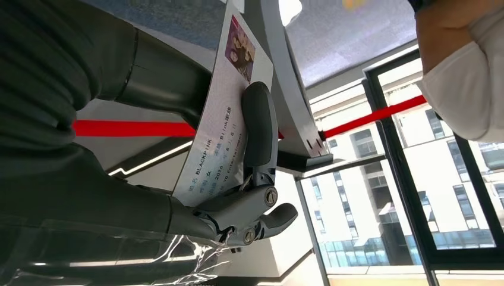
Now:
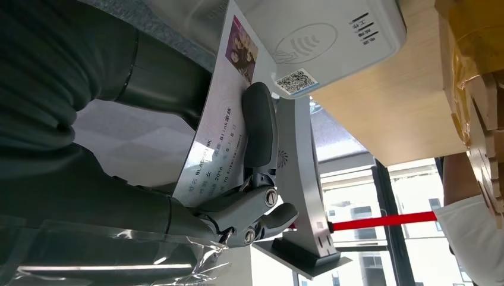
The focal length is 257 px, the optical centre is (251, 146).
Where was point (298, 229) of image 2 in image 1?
[287, 138]
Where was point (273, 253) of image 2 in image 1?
hidden
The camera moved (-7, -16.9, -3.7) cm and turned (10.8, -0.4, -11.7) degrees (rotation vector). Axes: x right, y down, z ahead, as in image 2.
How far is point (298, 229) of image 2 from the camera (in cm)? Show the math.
In image 1: (287, 138)
Lens distortion: small
With the camera's turn undone = (287, 138) rotated by (-10.8, 0.4, 11.7) degrees = (285, 194)
Parallax in y = 194 - 229 = -35 px
Pixels from centre = 194 - 146 = 48 px
Depth = (focal length · move down - pixels from centre · move ahead) / parallax = (257 · (-16.9) - 48 · (-3.7)) / (-35) = (-4343.3 - (-177.6)) / (-35) = -4165.7 / (-35) = 119.0 cm
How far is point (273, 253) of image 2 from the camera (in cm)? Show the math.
In image 1: hidden, so can't triangulate
Estimated depth ≈ 107.7 cm
